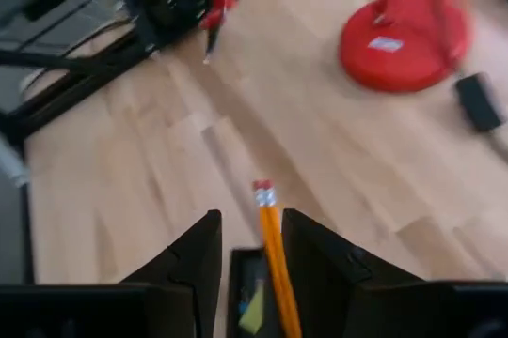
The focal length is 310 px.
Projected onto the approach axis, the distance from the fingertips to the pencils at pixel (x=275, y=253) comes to 11.7 cm.
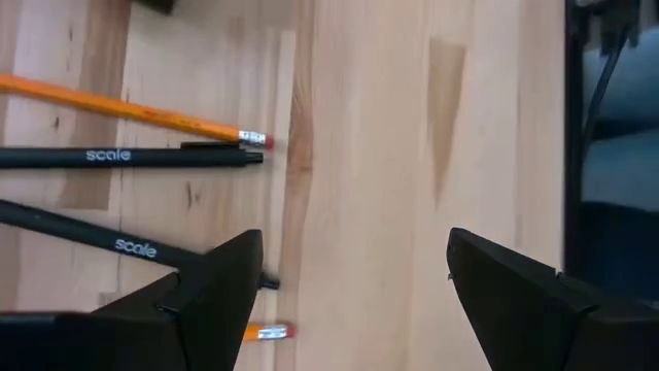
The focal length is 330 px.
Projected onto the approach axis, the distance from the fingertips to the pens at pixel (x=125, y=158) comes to 6.0 cm.
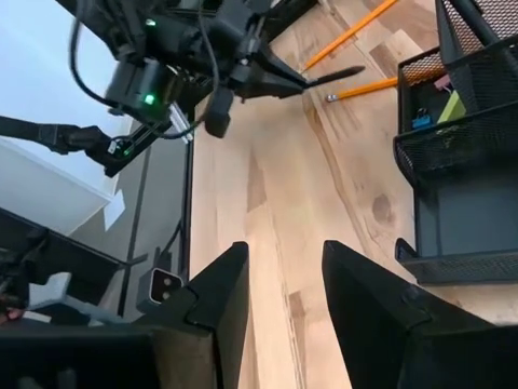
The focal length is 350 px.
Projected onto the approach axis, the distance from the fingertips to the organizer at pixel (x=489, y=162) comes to 16.4 cm.
